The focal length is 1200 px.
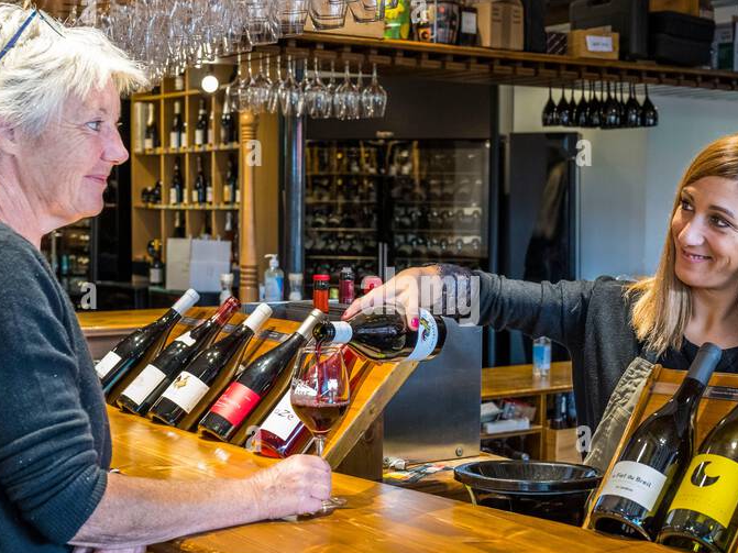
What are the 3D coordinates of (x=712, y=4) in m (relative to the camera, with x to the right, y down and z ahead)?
(2.77, -2.19, 9.71)

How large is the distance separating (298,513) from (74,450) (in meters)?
0.39

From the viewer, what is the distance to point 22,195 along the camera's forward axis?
5.68 ft

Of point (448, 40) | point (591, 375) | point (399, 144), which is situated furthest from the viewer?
point (399, 144)

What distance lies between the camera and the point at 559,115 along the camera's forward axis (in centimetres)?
765

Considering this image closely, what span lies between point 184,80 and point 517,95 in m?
3.15

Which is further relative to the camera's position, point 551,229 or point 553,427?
point 551,229

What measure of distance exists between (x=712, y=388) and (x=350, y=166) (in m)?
6.38

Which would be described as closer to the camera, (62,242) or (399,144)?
(399,144)

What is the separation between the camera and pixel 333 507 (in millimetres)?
1877

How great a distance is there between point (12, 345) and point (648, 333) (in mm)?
1424

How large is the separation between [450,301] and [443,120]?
535cm

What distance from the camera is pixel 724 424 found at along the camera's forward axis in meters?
1.68

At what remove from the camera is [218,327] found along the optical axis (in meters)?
2.64

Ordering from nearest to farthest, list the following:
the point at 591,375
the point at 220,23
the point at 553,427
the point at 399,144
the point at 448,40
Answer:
the point at 591,375
the point at 220,23
the point at 553,427
the point at 448,40
the point at 399,144

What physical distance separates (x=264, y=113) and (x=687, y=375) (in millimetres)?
7059

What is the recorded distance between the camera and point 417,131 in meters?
7.86

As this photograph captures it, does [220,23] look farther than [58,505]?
Yes

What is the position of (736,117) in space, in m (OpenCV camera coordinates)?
(3.02, -1.31, 9.81)

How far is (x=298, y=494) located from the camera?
70.3 inches

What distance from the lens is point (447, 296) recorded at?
8.30ft

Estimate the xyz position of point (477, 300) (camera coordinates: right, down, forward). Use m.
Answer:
(0.24, 0.05, 2.67)

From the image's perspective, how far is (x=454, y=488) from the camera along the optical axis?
9.51 ft
